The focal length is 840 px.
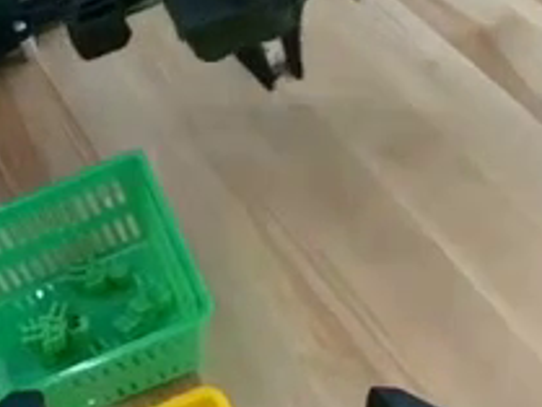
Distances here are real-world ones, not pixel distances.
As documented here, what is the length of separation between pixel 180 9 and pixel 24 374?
0.195 metres

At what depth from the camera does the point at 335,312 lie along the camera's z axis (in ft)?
1.360

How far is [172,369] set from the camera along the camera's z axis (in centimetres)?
39.0

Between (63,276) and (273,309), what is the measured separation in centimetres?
11.5

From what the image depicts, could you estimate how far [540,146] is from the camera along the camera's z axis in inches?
18.23

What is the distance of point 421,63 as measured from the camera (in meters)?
0.515

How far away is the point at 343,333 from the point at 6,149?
253 mm

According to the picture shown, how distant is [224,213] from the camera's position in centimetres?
46.4

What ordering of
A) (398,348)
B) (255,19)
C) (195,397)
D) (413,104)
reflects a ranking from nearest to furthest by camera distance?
(195,397) < (255,19) < (398,348) < (413,104)

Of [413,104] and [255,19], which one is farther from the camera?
[413,104]

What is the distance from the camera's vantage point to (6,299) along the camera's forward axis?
436 millimetres

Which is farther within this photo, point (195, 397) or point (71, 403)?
point (71, 403)

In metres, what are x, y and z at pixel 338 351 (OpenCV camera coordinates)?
(0.030, 0.070, 0.401)

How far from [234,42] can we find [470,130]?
0.160m

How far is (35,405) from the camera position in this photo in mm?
96

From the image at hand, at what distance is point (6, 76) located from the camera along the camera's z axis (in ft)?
1.867

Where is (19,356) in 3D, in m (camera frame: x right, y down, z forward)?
(-0.130, 0.079, 0.418)

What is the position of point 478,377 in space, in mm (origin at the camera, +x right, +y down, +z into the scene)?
(90, 78, 384)

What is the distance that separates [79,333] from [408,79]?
24.1cm

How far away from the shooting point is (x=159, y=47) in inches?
22.16

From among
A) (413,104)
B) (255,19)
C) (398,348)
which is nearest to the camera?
(255,19)

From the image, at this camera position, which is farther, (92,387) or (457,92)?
(457,92)

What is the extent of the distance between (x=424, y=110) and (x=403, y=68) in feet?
0.119
